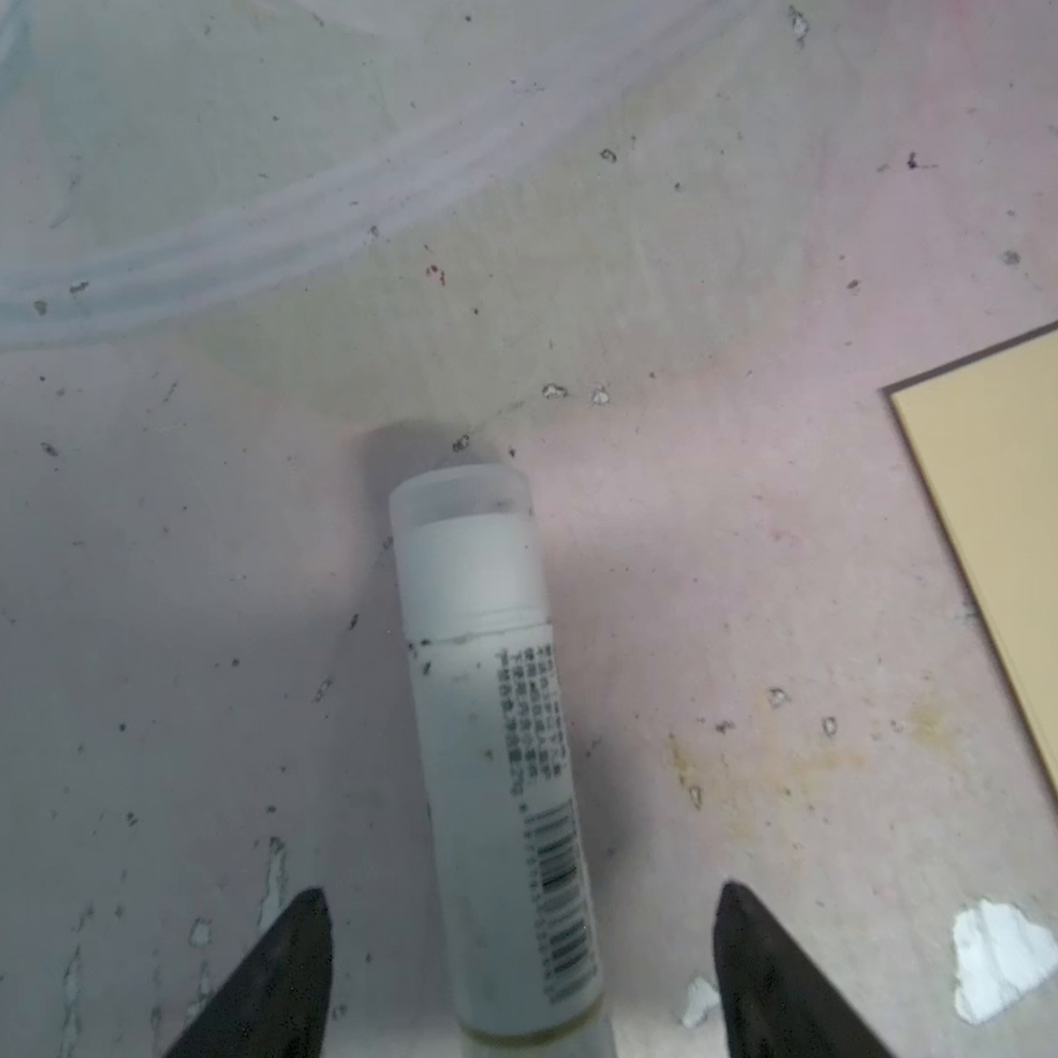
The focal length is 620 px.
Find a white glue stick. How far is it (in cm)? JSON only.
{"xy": [519, 929], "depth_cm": 9.3}
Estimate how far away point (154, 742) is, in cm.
12.5
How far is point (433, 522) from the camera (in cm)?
10.1
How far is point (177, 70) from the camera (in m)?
0.138
